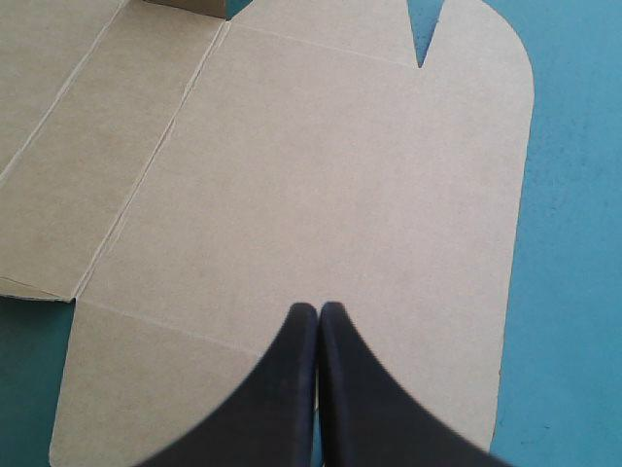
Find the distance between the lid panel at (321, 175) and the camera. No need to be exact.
The depth of the lid panel at (321, 175) is 375 millimetres.
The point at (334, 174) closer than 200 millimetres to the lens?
no
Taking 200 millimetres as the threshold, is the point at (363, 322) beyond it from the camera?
yes
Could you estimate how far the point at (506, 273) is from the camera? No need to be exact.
The distance from the camera to the point at (506, 273) is 348 millimetres.
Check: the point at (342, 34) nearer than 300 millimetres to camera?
no
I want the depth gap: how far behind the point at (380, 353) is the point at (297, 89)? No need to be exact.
From the viewpoint, the point at (297, 89) is farther than the point at (380, 353) by approximately 98 millimetres.
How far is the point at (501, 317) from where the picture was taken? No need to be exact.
The point at (501, 317) is at a depth of 333 millimetres.
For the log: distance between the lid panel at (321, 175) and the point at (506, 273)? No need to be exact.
The straight-line distance between the lid panel at (321, 175) and the point at (506, 273) is 154 millimetres.
